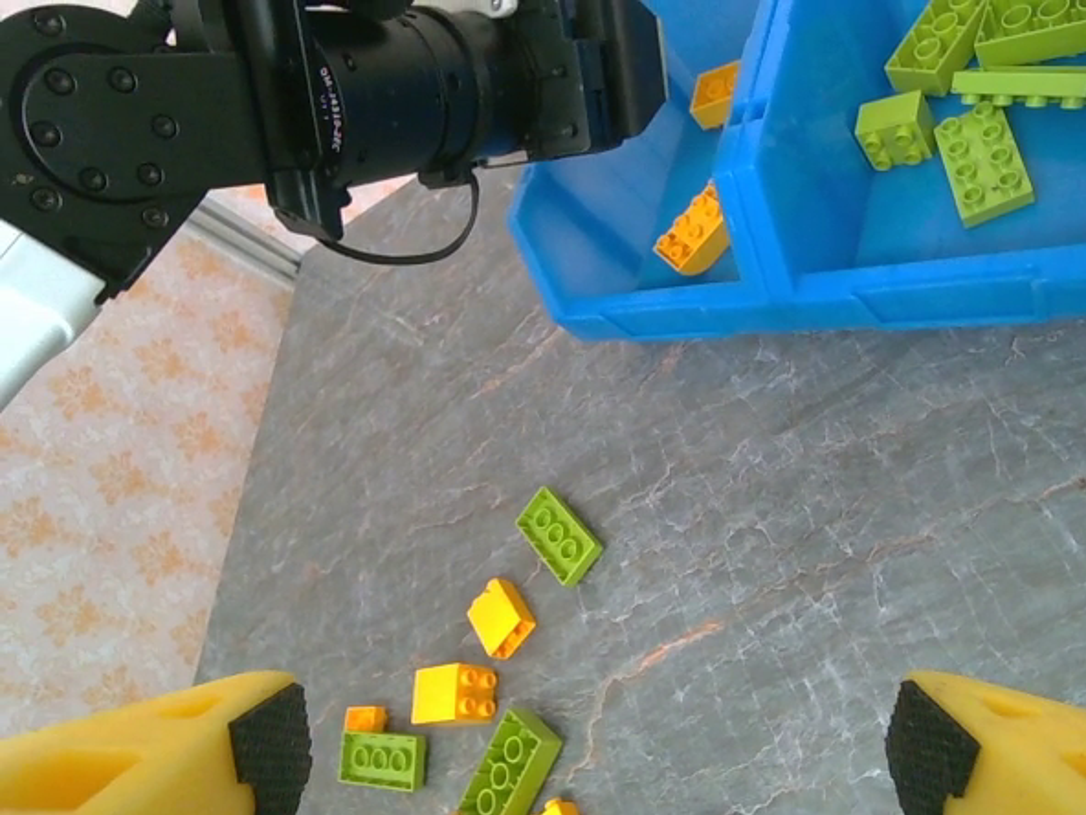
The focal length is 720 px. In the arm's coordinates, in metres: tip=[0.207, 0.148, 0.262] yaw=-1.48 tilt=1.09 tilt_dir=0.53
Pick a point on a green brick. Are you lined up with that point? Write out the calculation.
Green brick: pixel (516, 766)
Going straight down, the gripper lands at: (1019, 771)
Error right in the image ~ -0.243 m
Error up in the image ~ 0.008 m
Image right, in the arm's axes = (cos(yaw), sin(yaw)) = (cos(-1.48), sin(-1.48)) = (0.091, -0.996)
Image up, in the arm's axes = (-sin(yaw), cos(yaw)) = (0.996, 0.091)
Move = error right * image right + error up * image up = -0.243 * (0.091, -0.996) + 0.008 * (0.996, 0.091) = (-0.014, 0.243) m
New position = tip + move = (0.207, 0.148) + (-0.014, 0.243) = (0.193, 0.391) m
Distance to move = sqrt((-0.014)**2 + 0.243**2) = 0.243 m
Lined up (within 0.02 m)? 0.243 >= 0.02, so no
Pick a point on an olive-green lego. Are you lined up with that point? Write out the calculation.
Olive-green lego: pixel (894, 127)
Going straight down, the gripper lands at: (1019, 771)
Error right in the image ~ 0.023 m, after correcting for the viewing angle (in raw pixels, the point is left of the landing spot)
Error up in the image ~ 0.299 m
Image right, in the arm's axes = (cos(yaw), sin(yaw)) = (cos(-1.48), sin(-1.48)) = (0.091, -0.996)
Image up, in the arm's axes = (-sin(yaw), cos(yaw)) = (0.996, 0.091)
Move = error right * image right + error up * image up = 0.023 * (0.091, -0.996) + 0.299 * (0.996, 0.091) = (0.300, 0.004) m
New position = tip + move = (0.207, 0.148) + (0.300, 0.004) = (0.507, 0.152) m
Distance to move = sqrt(0.300**2 + 0.004**2) = 0.300 m
Lined up (within 0.02 m)? 0.300 >= 0.02, so no
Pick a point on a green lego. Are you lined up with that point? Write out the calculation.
Green lego: pixel (976, 142)
Going straight down, the gripper lands at: (1019, 771)
Error right in the image ~ 0.055 m, after correcting for the viewing angle (in raw pixels, the point is left of the landing spot)
Error up in the image ~ 0.282 m
Image right, in the arm's axes = (cos(yaw), sin(yaw)) = (cos(-1.48), sin(-1.48)) = (0.091, -0.996)
Image up, in the arm's axes = (-sin(yaw), cos(yaw)) = (0.996, 0.091)
Move = error right * image right + error up * image up = 0.055 * (0.091, -0.996) + 0.282 * (0.996, 0.091) = (0.286, -0.029) m
New position = tip + move = (0.207, 0.148) + (0.286, -0.029) = (0.493, 0.119) m
Distance to move = sqrt(0.286**2 + (-0.029)**2) = 0.287 m
Lined up (within 0.02 m)? 0.287 >= 0.02, so no
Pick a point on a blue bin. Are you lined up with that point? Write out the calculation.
Blue bin: pixel (841, 246)
Going straight down, the gripper lands at: (1019, 771)
Error right in the image ~ -0.018 m
Error up in the image ~ 0.249 m
Image right, in the arm's axes = (cos(yaw), sin(yaw)) = (cos(-1.48), sin(-1.48)) = (0.091, -0.996)
Image up, in the arm's axes = (-sin(yaw), cos(yaw)) = (0.996, 0.091)
Move = error right * image right + error up * image up = -0.018 * (0.091, -0.996) + 0.249 * (0.996, 0.091) = (0.246, 0.041) m
New position = tip + move = (0.207, 0.148) + (0.246, 0.041) = (0.453, 0.189) m
Distance to move = sqrt(0.246**2 + 0.041**2) = 0.249 m
Lined up (within 0.02 m)? 0.249 >= 0.02, so no
